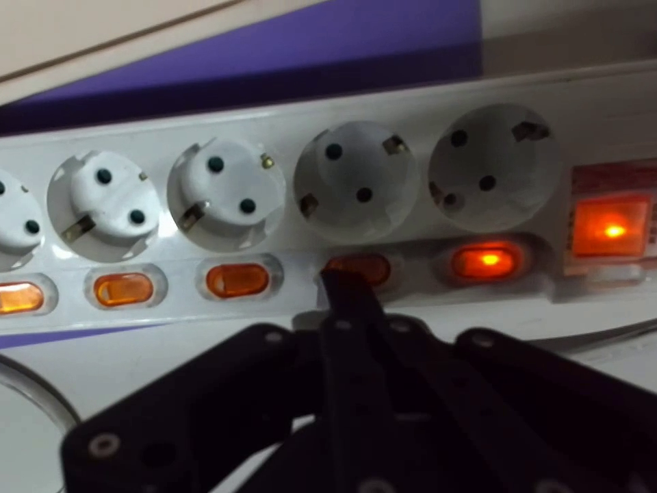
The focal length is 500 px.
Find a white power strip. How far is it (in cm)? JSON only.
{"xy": [608, 110], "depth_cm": 14.5}
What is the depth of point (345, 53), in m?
0.18
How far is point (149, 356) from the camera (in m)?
0.23
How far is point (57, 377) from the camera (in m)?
0.23
